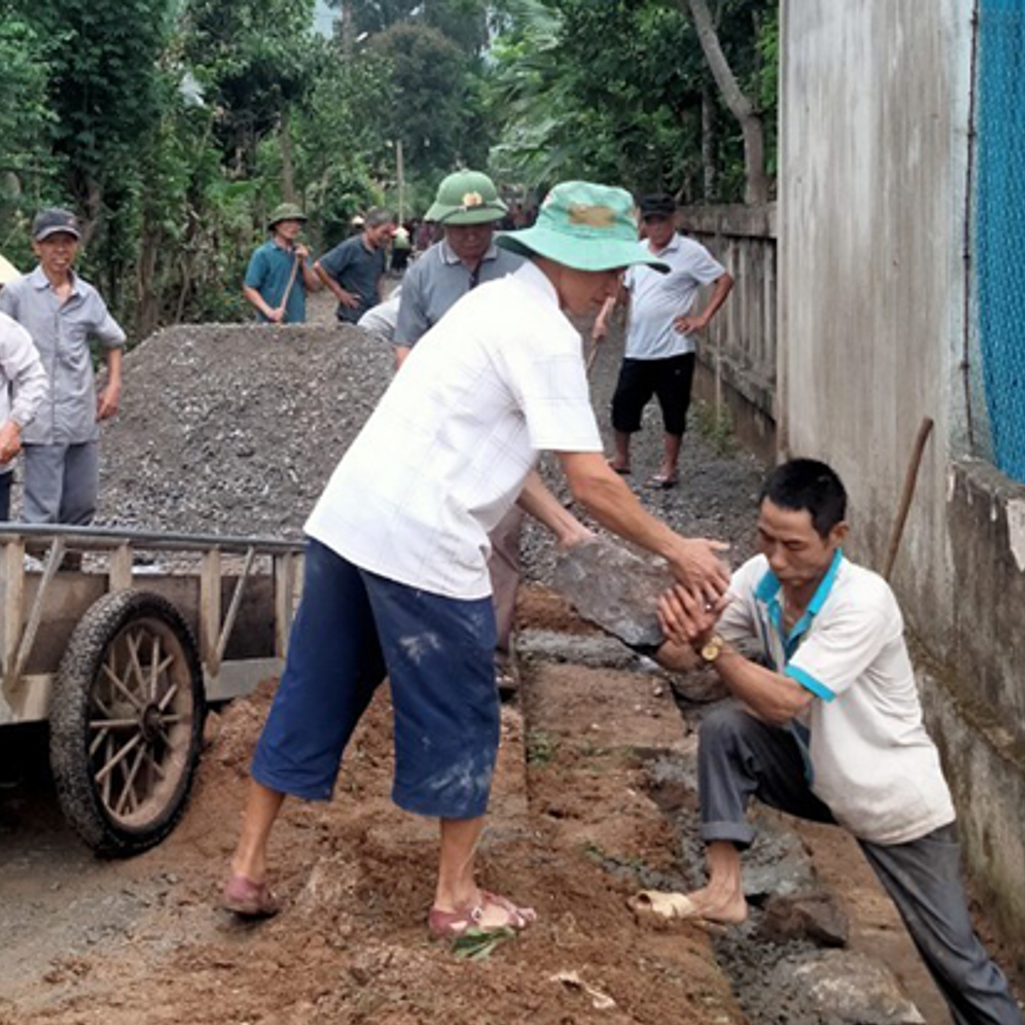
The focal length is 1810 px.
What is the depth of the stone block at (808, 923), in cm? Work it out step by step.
Endpoints: (759, 915), (849, 922)
Physical size ≈ 26.7 cm
Size in the image = √((849 − 759)² + (922 − 915)²) = 90 px
Depth = focal length × physical size / size in the image = 1810 × 26.7 / 90 = 537.0 cm
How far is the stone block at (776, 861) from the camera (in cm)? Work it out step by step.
Endpoints: (758, 807), (758, 904)
Physical size ≈ 32.7 cm
Size in the image = 904 − 807 = 97 px
Depth = focal length × physical size / size in the image = 1810 × 32.7 / 97 = 610.2 cm
